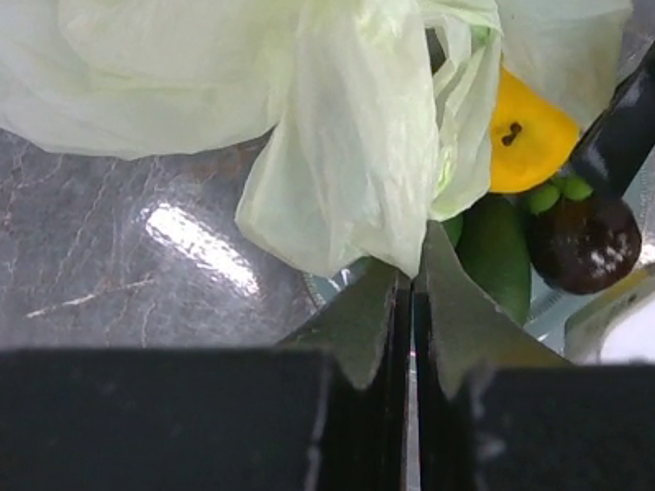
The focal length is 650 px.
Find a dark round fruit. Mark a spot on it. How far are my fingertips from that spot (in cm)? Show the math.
Where the fingertips would meet: pixel (414, 234), depth ≈ 14.9 cm
Dark round fruit: pixel (585, 242), depth ≈ 34.9 cm
Forward = object depth - fingertip depth = 34.9 - 14.9 = 20.0 cm
Right of the fingertips ≈ 9.0 cm
Down from the fingertips ≈ 3.0 cm
Distance = sqrt(forward^2 + right^2 + down^2) = sqrt(20.0^2 + 9.0^2 + 3.0^2) = 22.1 cm
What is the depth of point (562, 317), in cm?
40.5
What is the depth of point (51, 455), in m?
0.030
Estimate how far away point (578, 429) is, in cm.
3.1
